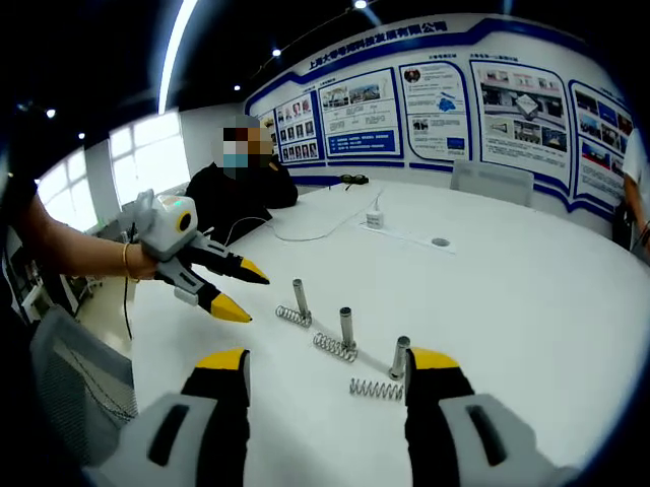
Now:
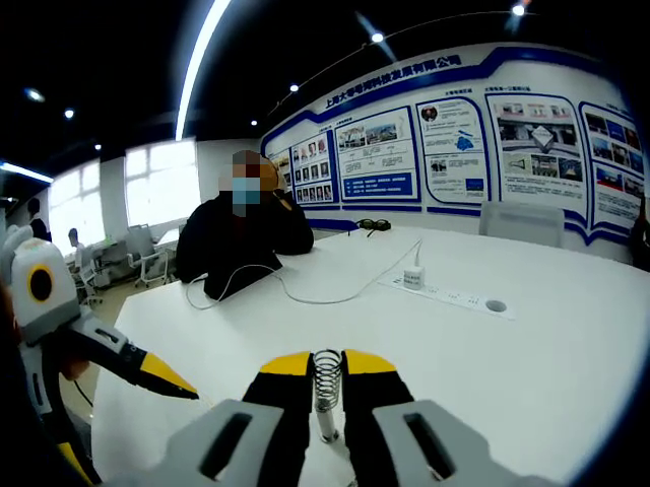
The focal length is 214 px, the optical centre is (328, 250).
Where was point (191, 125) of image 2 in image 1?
[173, 96]
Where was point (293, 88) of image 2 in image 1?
[275, 53]
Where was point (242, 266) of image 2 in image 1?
[239, 219]
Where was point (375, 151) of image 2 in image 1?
[358, 110]
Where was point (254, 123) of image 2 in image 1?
[237, 88]
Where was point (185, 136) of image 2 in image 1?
[168, 108]
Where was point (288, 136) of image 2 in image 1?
[272, 98]
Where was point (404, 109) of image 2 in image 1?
[387, 70]
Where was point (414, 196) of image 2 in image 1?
[397, 152]
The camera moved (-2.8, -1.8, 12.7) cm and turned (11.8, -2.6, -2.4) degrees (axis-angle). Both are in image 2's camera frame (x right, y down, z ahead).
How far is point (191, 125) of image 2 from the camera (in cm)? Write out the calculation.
Same point in image 1: (173, 96)
Lens distortion: too large to triangulate
Estimated depth ≈ 327.5 cm
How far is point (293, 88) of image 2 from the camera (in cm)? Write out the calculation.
Same point in image 1: (275, 53)
Lens distortion: too large to triangulate
Estimated depth ≈ 247.1 cm
